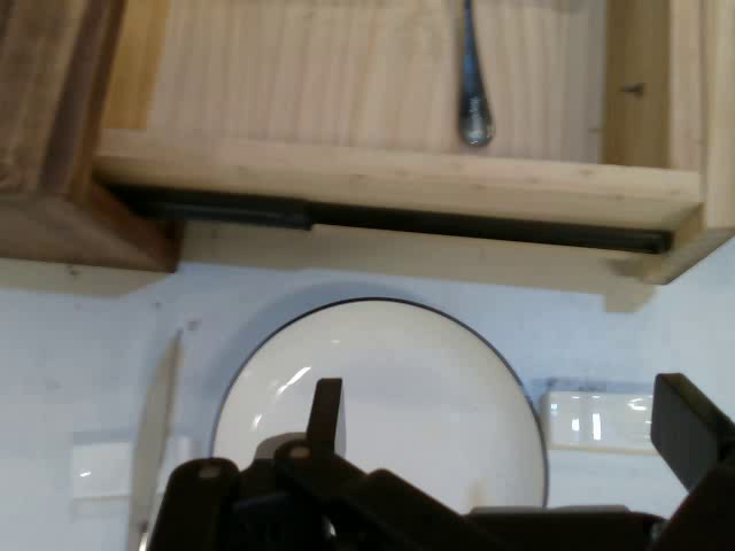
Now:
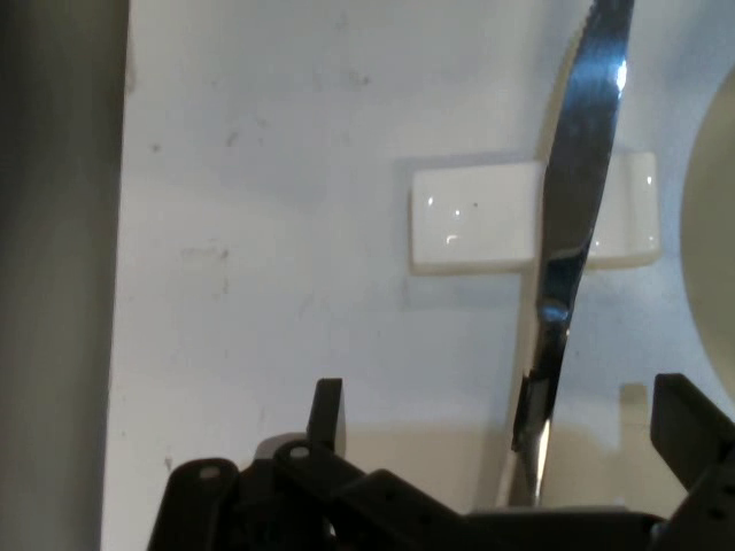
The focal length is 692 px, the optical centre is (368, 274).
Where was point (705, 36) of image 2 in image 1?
[229, 370]
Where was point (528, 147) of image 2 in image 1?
[140, 428]
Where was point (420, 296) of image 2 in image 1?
[77, 517]
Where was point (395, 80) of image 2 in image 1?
[72, 387]
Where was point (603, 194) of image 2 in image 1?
[164, 461]
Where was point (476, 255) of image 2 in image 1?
[100, 495]
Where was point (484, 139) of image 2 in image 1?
[117, 423]
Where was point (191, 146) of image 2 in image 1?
out of view
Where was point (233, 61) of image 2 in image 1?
out of view
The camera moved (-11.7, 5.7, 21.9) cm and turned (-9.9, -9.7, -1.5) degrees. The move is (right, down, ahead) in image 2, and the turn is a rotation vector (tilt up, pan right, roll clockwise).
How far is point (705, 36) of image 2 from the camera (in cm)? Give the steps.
Match in image 1: (229, 370)
Lens distortion: small
Corrected for the turn = (229, 370) rotated by (9.9, 9.7, 1.5) degrees = (348, 247)
Shift in x = 348 - 705 = -357 px
Pixels from centre = 348 - 368 = -20 px
Depth = (focal length · move right - pixels from centre · move ahead) / shift = (692 · (-11.7) - (-20) · 21.9) / (-357) = (-8096.4 - (-438)) / (-357) = -7658.4 / (-357) = 21.5 cm
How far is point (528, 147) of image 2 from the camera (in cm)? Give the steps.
Match in image 1: (140, 428)
Lens distortion: small
Corrected for the turn = (140, 428) rotated by (9.9, 9.7, 1.5) degrees = (266, 298)
Shift in x = 266 - 528 = -262 px
Pixels from centre = 266 - 368 = -102 px
Depth = (focal length · move right - pixels from centre · move ahead) / shift = (692 · (-11.7) - (-102) · 21.9) / (-262) = (-8096.4 - (-2233.8)) / (-262) = -5862.6 / (-262) = 22.4 cm
